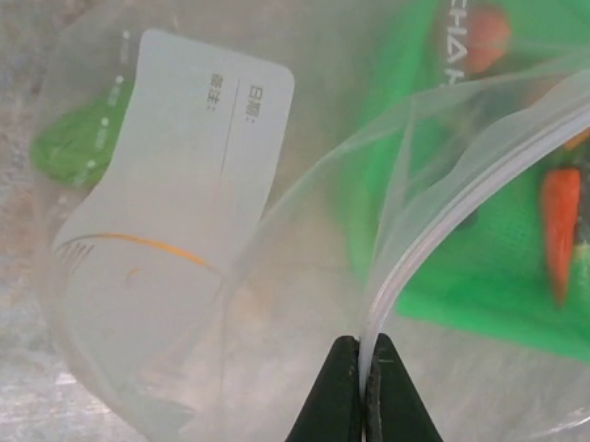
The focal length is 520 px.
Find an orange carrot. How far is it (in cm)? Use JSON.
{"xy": [561, 182], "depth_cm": 47.9}
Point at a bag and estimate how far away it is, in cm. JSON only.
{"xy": [384, 109], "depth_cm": 40.0}
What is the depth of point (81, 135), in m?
0.304
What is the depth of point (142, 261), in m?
0.318
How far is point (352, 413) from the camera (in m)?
0.067
